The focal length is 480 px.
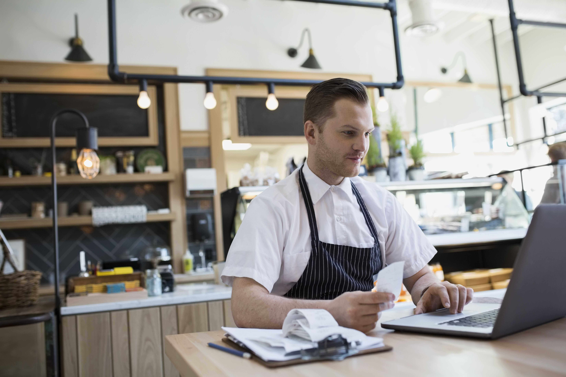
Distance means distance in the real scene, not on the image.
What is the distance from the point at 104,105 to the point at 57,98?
0.47 meters

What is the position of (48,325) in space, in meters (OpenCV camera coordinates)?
(-1.18, 0.69, 2.43)

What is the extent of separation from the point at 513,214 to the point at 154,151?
3535 millimetres

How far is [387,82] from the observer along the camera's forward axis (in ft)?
15.1

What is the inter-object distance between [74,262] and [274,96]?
3.01 m

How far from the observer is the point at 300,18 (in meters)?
5.95

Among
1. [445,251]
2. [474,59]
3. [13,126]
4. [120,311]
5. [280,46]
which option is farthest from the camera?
[474,59]

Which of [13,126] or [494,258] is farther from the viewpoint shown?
[13,126]

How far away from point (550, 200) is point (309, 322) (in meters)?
3.13

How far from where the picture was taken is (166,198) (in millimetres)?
5297

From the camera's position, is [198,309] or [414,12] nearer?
[198,309]

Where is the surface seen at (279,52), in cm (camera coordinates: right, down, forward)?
(-4, -163, 577)

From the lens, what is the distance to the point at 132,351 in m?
2.54

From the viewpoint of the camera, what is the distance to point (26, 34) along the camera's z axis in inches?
195

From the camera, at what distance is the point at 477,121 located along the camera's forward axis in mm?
7426

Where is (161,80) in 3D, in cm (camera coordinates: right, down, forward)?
(-72, -64, 288)

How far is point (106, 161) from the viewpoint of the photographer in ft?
16.4

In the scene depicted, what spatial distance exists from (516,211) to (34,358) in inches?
128

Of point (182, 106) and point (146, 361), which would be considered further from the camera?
point (182, 106)

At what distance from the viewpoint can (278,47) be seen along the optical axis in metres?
5.78

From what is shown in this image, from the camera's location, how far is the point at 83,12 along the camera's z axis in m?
5.13

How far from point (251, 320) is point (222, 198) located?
2382 mm

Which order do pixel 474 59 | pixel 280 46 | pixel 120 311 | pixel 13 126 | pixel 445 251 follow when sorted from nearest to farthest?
pixel 120 311, pixel 445 251, pixel 13 126, pixel 280 46, pixel 474 59
